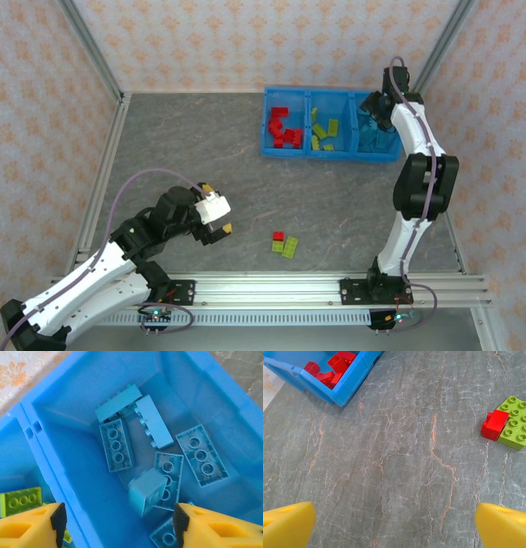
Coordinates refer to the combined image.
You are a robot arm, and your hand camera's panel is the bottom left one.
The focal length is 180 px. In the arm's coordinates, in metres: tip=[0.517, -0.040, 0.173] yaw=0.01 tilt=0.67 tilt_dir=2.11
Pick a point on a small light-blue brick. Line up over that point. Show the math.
Small light-blue brick: at (147, 492)
Where the gripper would land: (155, 487)
Offset right in the picture ≈ -0.008 m
Offset up in the picture ≈ -0.005 m
Picture right, in the arm's axes = (cos(yaw), sin(yaw)) = (cos(0.01), sin(0.01)) = (1.000, 0.010)
Picture up, in the arm's axes = (-sin(yaw), cos(yaw)) = (-0.010, 1.000)
Move = offset right × picture right + offset up × picture up = -0.008 × (1.000, 0.010) + (-0.005) × (-0.010, 1.000) = (-0.008, -0.005) m
Target = tip + move = (0.517, -0.040) + (-0.008, -0.005) = (0.509, -0.045) m
Distance to move = √((-0.008)² + (-0.005)²) = 0.009 m
Lined up to begin with (within 0.02 m)? 0.009 < 0.02, so yes
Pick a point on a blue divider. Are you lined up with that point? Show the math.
Blue divider: at (49, 468)
Where the gripper would land: (155, 487)
Offset right in the picture ≈ -0.081 m
Offset up in the picture ≈ 0.020 m
Picture right, in the arm's axes = (cos(yaw), sin(yaw)) = (cos(0.01), sin(0.01)) = (1.000, 0.010)
Picture up, in the arm's axes = (-sin(yaw), cos(yaw)) = (-0.010, 1.000)
Move = offset right × picture right + offset up × picture up = -0.081 × (1.000, 0.010) + 0.020 × (-0.010, 1.000) = (-0.081, 0.019) m
Target = tip + move = (0.517, -0.040) + (-0.081, 0.019) = (0.436, -0.021) m
Distance to move = √((-0.081)² + 0.019²) = 0.083 m
Lined up (within 0.02 m)? 0.083 ≥ 0.02, so no
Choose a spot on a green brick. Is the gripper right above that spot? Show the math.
Green brick: at (19, 501)
Where the gripper would land: (155, 487)
Offset right in the picture ≈ -0.193 m
Offset up in the picture ≈ -0.029 m
Picture right, in the arm's axes = (cos(yaw), sin(yaw)) = (cos(0.01), sin(0.01)) = (1.000, 0.010)
Picture up, in the arm's axes = (-sin(yaw), cos(yaw)) = (-0.010, 1.000)
Move = offset right × picture right + offset up × picture up = -0.193 × (1.000, 0.010) + (-0.029) × (-0.010, 1.000) = (-0.193, -0.031) m
Target = tip + move = (0.517, -0.040) + (-0.193, -0.031) = (0.324, -0.071) m
Distance to move = √((-0.193)² + (-0.031)²) = 0.195 m
Lined up (within 0.02 m)? 0.195 ≥ 0.02, so no
